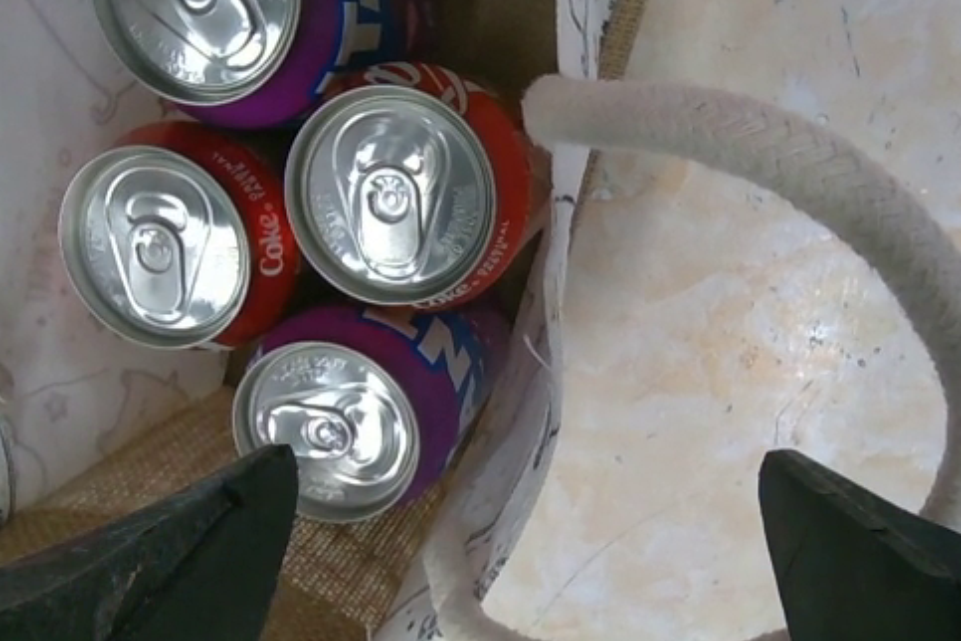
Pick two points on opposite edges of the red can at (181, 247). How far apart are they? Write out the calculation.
Real size ≈ 6.0 cm
Endpoints: (181, 122), (181, 347)
Size in the image = 347 - 122 = 225 px
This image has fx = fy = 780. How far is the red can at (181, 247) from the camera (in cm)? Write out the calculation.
Distance = focal length * real size / size in the image = 780 * 6.0 / 225 = 20.8 cm
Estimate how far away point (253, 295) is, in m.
0.207
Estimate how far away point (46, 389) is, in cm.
22.6
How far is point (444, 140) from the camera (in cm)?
18.8
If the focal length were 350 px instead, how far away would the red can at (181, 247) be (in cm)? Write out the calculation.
Distance = focal length * real size / size in the image = 350 * 6.0 / 225 = 9.3 cm
